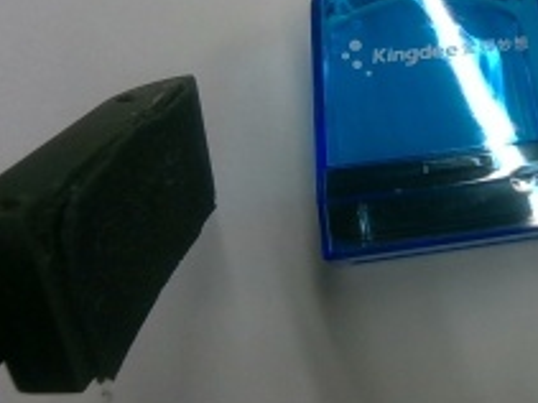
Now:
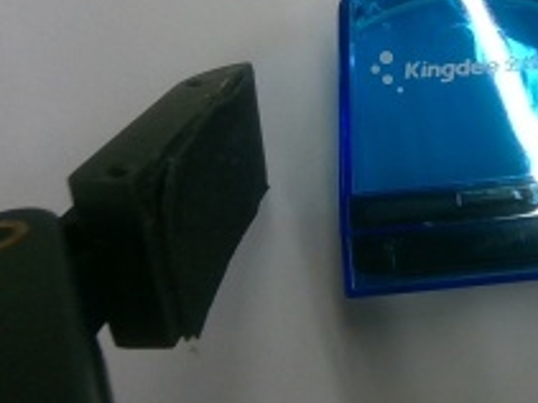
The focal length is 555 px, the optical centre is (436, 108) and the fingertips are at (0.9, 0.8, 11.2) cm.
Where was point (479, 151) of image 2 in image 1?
[440, 126]
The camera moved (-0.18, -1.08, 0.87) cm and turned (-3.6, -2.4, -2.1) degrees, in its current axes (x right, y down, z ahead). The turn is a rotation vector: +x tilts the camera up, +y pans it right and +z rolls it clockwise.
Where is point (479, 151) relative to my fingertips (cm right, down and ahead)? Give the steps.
Match in image 1: (440, 126)
Lens distortion: small
Without the rotation = (440, 126) rotated by (3.6, 2.4, 2.1) degrees = (463, 92)
Disparity in y = 92 − 151 = -59 px
Pixels from centre = 92 − 108 = -16 px
Depth = (focal length × move down − pixels from centre × move ahead) / disparity = (555 × (-1.08) − (-16) × 0.87) / (-59) = (-599.4 − (-13.92)) / (-59) = -585.48 / (-59) = 9.9 cm
Right of the camera = (x − centre x) × depth / focal length = (479 − 436) × 9.9 / 555 = 0.8 cm
Down from the camera = (y − centre y) × depth / focal length = (151 − 108) × 9.9 / 555 = 0.8 cm
From the fingertips = (right, down, depth) − fingertips = (0.8, 0.8, 9.9) − (0.9, 0.8, 11.2) = (-0.1, 0.0, -1.3) cm
Is that point where the fingertips would close? yes
